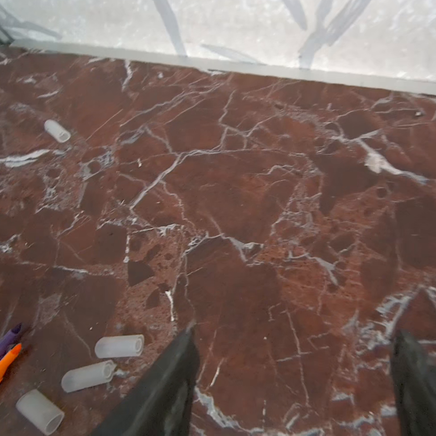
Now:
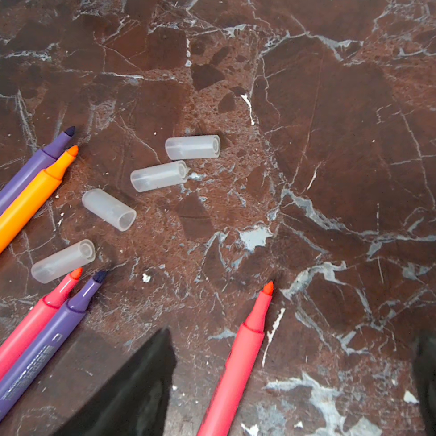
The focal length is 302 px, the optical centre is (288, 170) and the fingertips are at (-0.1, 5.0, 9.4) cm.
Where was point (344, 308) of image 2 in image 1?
out of view
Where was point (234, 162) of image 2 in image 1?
[153, 358]
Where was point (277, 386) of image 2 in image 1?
out of view
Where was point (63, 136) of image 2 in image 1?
[9, 334]
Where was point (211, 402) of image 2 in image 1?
out of view
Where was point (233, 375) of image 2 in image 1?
out of view
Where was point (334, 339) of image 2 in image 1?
out of view
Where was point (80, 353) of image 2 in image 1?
out of view
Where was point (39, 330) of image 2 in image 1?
out of view
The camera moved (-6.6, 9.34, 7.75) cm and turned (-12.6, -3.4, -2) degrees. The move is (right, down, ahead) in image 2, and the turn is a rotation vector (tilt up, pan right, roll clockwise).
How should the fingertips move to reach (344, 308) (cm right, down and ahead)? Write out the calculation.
Match in image 1: out of view, so can't triangulate
Depth ≈ 17.8 cm
Right of the camera ≈ 3.3 cm
Down from the camera ≈ 7.6 cm
From the fingertips = (right, down, depth) - fingertips = (3.3, 7.6, 17.8) - (-0.1, 5.0, 9.4) = (3.4, 2.6, 8.4) cm
Between the fingers? no
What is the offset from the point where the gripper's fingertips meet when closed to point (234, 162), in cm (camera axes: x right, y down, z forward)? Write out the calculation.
Match in image 1: (153, 358)
Lens distortion: small, but non-square pixels can throw off triangulation
Depth ≈ 21.8 cm
Right of the camera = (x - centre x) · depth / focal length = (234 - 288) · 21.8 / 302 = -3.9 cm
Down from the camera = (y - centre y) · depth / focal length = (162 - 170) · 21.8 / 302 = -0.6 cm
From the fingertips = (right, down, depth) - fingertips = (-3.9, -0.6, 21.8) - (-0.1, 5.0, 9.4) = (-3.8, -5.6, 12.4) cm
Between the fingers? no
